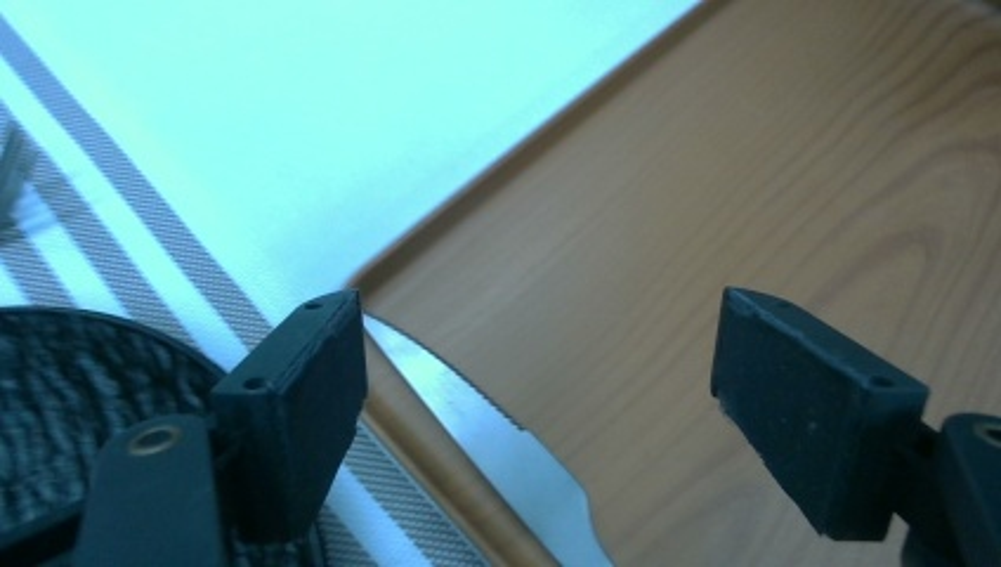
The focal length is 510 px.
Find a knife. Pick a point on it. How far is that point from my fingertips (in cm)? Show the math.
Where the fingertips would meet: at (544, 317), depth ≈ 11.4 cm
Knife: at (530, 478), depth ≈ 16.2 cm
Forward = object depth − fingertip depth = 16.2 − 11.4 = 4.8 cm
Right of the fingertips ≈ 0.0 cm
Down from the fingertips ≈ 5.4 cm
Distance = √(forward² + right² + down²) = √(4.8² + 0.0² + 5.4²) = 7.2 cm
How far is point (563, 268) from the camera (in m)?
0.20
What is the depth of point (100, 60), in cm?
23.5
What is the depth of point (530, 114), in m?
0.23
